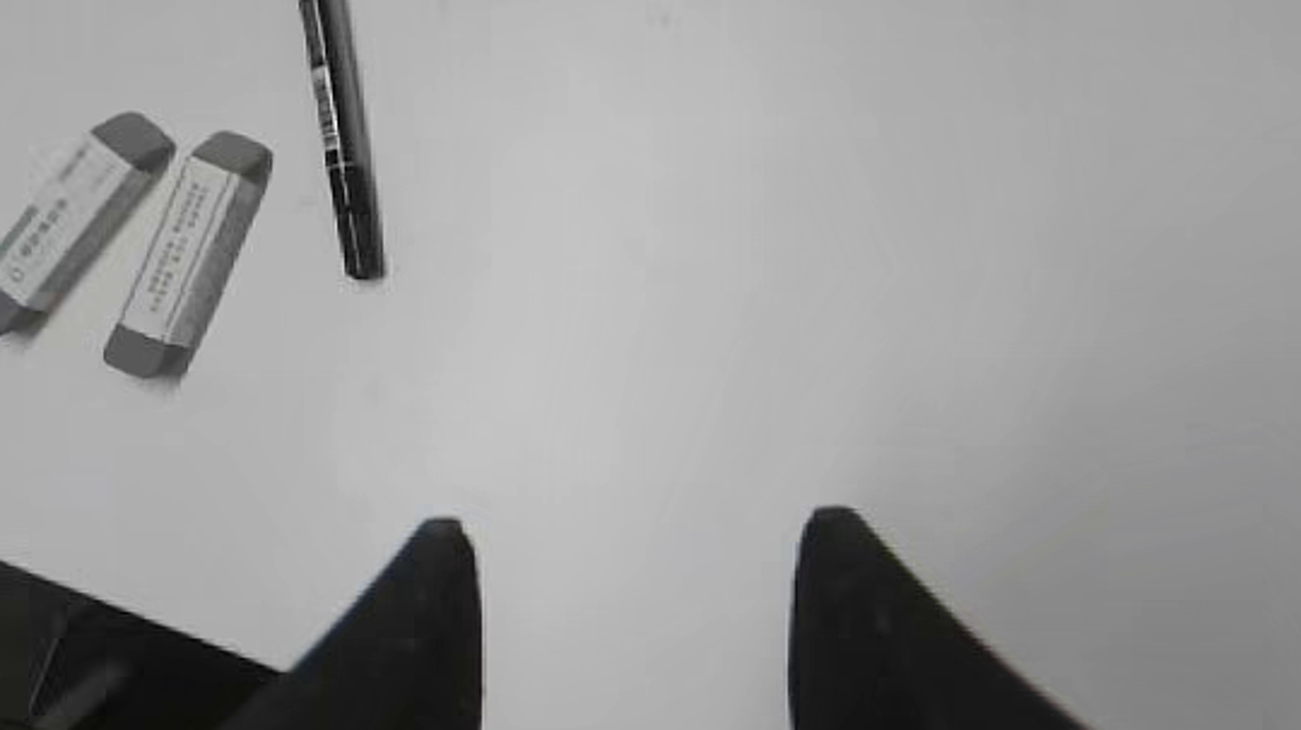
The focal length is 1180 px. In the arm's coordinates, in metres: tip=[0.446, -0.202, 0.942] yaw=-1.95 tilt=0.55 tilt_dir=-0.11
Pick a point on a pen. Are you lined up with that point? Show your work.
Pen: at (326, 46)
Where the gripper would land: (734, 540)
Offset right in the image: about -0.099 m
Offset up in the image: about 0.121 m
Image right, in the arm's axes = (cos(yaw), sin(yaw)) = (cos(-1.95), sin(-1.95)) = (-0.370, -0.929)
Image up, in the arm's axes = (-sin(yaw), cos(yaw)) = (0.929, -0.370)
Move = offset right * image right + offset up * image up = -0.099 * (-0.370, -0.929) + 0.121 * (0.929, -0.370) = (0.149, 0.047) m
Target = tip + move = (0.446, -0.202) + (0.149, 0.047) = (0.595, -0.155) m
Length of the move = sqrt(0.149^2 + 0.047^2) = 0.156 m
Lined up (within 0.02 m)? 0.156 >= 0.02, so no
